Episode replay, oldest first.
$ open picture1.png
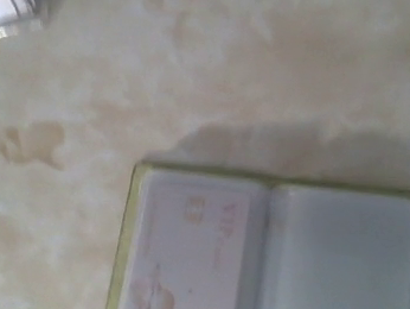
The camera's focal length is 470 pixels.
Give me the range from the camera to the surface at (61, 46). approximately 287 millimetres
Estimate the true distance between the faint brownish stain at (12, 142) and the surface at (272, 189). approximately 158 millimetres
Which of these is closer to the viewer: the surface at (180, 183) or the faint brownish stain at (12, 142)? the surface at (180, 183)
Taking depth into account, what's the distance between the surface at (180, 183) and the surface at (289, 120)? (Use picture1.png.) approximately 64 millimetres
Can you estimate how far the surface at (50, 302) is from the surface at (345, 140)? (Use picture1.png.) approximately 174 millimetres
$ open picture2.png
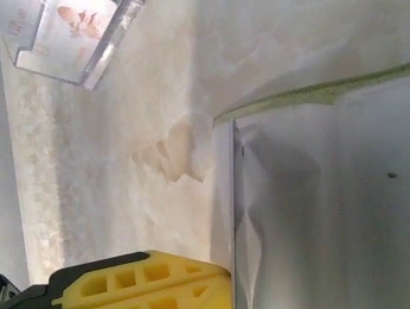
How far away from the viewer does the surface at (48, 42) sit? approximately 276 millimetres
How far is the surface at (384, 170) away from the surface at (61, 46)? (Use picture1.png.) approximately 199 millimetres
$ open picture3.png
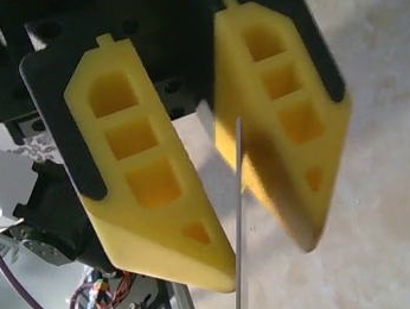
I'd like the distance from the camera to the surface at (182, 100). approximately 169 millimetres
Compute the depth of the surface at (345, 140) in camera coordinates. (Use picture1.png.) approximately 227 millimetres
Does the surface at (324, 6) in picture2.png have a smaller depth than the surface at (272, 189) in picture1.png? yep
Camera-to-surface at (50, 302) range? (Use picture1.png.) approximately 248 millimetres
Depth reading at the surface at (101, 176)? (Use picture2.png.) approximately 322 millimetres
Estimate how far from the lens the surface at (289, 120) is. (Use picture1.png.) approximately 237 millimetres
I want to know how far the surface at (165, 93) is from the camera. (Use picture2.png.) approximately 220 millimetres
